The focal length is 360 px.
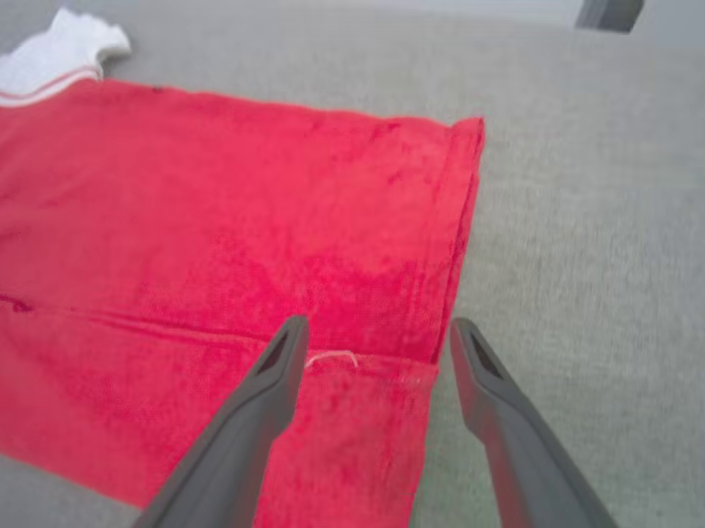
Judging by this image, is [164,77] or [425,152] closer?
[425,152]

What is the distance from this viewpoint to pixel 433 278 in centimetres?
18.5

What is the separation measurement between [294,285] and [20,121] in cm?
27.1

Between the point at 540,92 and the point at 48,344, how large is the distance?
1.101 ft

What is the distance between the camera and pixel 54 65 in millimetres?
303

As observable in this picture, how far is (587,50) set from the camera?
246 millimetres

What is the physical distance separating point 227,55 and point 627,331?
1.053 ft

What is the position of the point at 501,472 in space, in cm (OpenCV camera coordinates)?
(3.0, 4.1, 6.9)

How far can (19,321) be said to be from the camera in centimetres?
21.6

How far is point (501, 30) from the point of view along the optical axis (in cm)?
26.3

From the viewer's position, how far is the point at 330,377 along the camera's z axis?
6.78 inches

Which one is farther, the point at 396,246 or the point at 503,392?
the point at 396,246

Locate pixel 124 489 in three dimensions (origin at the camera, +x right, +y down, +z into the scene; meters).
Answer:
(-0.112, 0.111, 0.179)

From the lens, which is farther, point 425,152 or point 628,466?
point 425,152

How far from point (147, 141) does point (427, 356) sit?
22.8 cm

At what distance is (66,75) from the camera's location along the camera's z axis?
0.967 ft

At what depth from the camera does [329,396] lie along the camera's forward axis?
6.64 inches

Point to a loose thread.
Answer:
[338,353]
